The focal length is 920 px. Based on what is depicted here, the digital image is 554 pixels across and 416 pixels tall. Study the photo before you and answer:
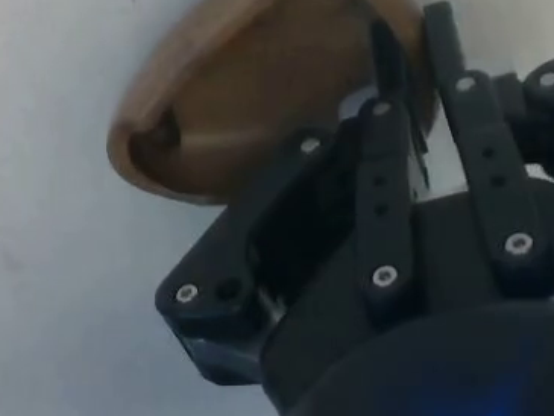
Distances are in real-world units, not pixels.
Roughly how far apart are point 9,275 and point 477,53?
188mm

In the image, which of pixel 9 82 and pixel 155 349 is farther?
pixel 155 349

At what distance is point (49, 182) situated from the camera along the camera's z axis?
0.32 meters

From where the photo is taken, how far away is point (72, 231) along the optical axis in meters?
0.34

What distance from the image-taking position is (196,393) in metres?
0.41

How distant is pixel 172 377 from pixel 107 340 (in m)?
0.04

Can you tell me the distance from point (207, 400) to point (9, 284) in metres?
0.11

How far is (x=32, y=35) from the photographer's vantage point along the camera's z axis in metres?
0.28

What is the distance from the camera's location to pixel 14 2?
0.27m

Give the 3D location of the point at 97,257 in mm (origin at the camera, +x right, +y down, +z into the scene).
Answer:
(-66, 18, 345)

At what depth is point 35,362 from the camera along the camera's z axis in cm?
38.4

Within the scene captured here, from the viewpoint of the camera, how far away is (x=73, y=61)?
28.6 cm

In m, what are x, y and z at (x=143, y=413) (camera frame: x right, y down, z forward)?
(-0.059, 0.091, 0.413)

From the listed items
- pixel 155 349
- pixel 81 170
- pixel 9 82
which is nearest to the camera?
pixel 9 82

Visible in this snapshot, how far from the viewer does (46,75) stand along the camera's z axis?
11.36 inches

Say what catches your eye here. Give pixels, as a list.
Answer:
- cup (255,61)
